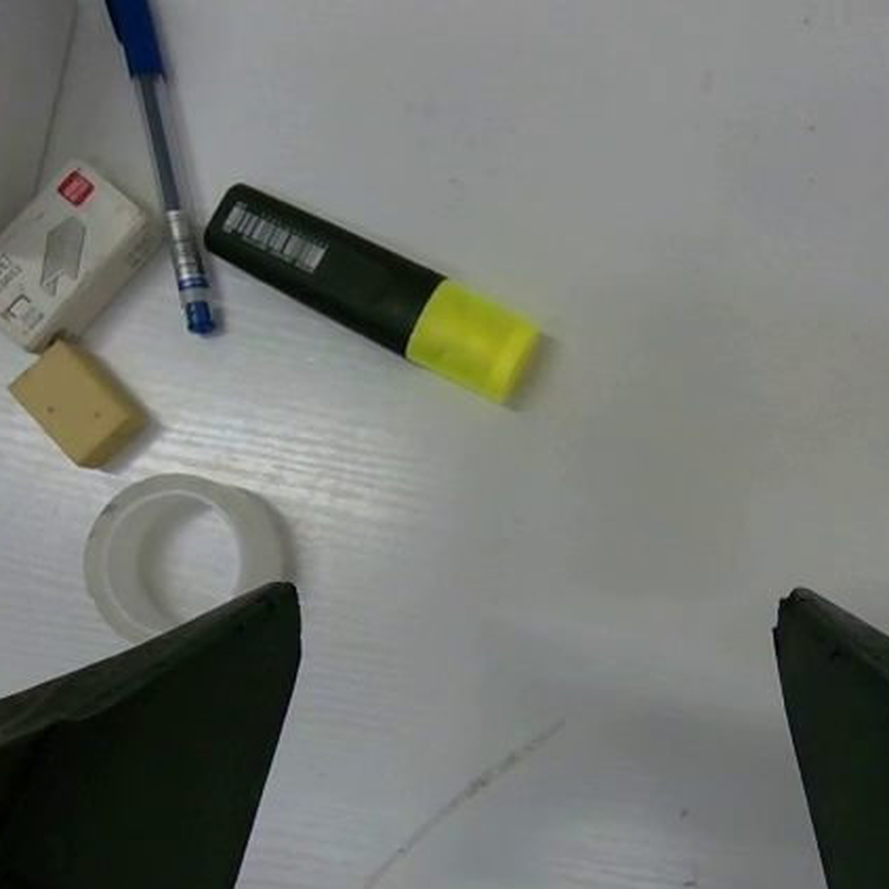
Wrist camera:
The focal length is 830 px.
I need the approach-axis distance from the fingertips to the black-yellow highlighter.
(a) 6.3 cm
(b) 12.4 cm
b
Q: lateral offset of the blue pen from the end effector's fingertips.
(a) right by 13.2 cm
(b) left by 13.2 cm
b
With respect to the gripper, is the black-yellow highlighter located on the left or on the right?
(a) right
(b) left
b
